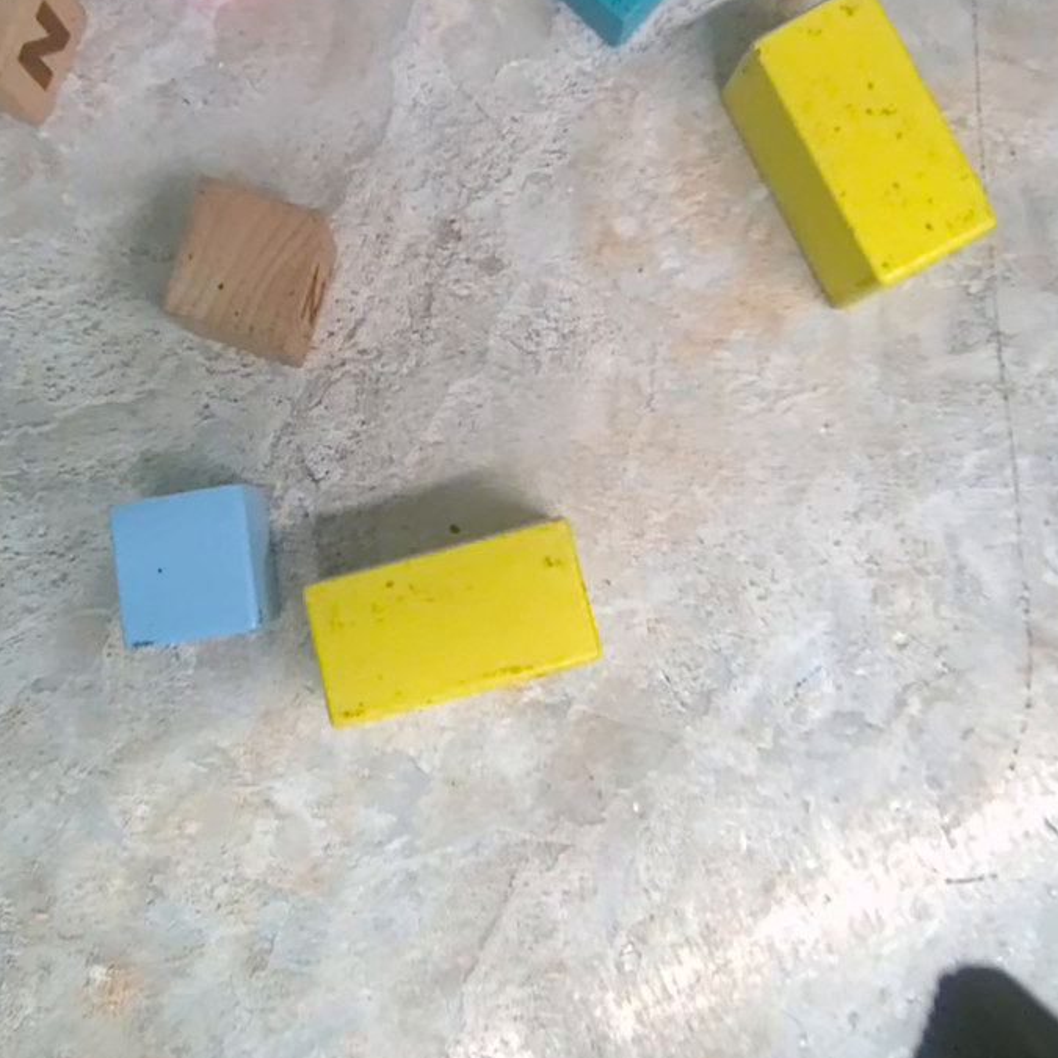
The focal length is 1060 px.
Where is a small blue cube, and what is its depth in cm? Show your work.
Pixel: (188, 544)
Endpoints: (115, 578), (270, 554)
Size in pixels = √((270 − 115)² + (578 − 554)²) = 157 px
Physical size ≈ 3.3 cm
Depth = focal length × physical size ÷ size in pixels = 1060 × 3.3 ÷ 157 = 22.3 cm
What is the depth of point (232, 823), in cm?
24.6
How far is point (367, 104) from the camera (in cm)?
26.1
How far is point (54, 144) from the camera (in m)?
0.262
